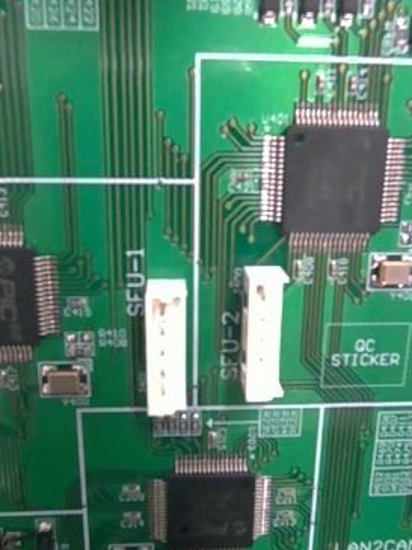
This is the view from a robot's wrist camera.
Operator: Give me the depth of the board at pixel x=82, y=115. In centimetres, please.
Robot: That's 5.5cm.
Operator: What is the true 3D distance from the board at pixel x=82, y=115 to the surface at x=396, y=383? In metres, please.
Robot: About 0.042m apart.
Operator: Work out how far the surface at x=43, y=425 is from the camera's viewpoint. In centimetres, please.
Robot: About 6.2cm from the camera.
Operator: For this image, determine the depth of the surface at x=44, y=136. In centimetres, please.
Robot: 5.6cm from the camera.
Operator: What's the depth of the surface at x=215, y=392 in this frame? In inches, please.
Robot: The camera is 2.5in from the surface at x=215, y=392.
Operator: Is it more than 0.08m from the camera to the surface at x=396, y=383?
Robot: no
